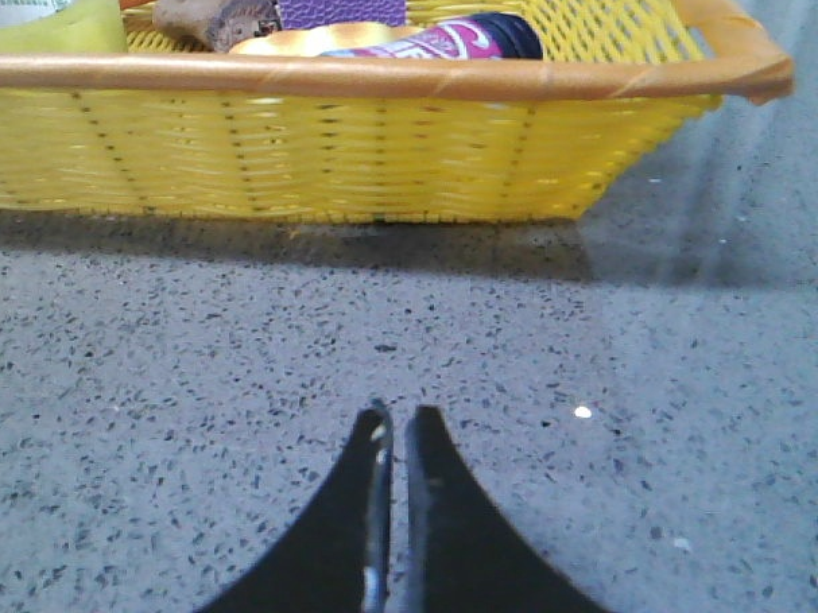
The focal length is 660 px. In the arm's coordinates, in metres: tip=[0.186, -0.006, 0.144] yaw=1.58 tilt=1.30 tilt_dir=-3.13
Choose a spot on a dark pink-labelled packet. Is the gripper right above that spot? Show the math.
Dark pink-labelled packet: at (454, 37)
Going straight down, the gripper lands at: (402, 573)
Gap right in the picture ≈ 0.026 m
Gap up in the picture ≈ 0.160 m
Picture right, in the arm's axes = (cos(yaw), sin(yaw)) = (cos(1.58), sin(1.58)) = (-0.009, 1.000)
Picture up, in the arm's axes = (-sin(yaw), cos(yaw)) = (-1.000, -0.009)
Move = gap right × picture right + gap up × picture up = 0.026 × (-0.009, 1.000) + 0.160 × (-1.000, -0.009) = (-0.160, 0.025) m
Target = tip + move = (0.186, -0.006) + (-0.160, 0.025) = (0.026, 0.019) m
Distance to move = √((-0.160)² + 0.025²) = 0.162 m
Lined up (within 0.02 m)? 0.162 ≥ 0.02, so no
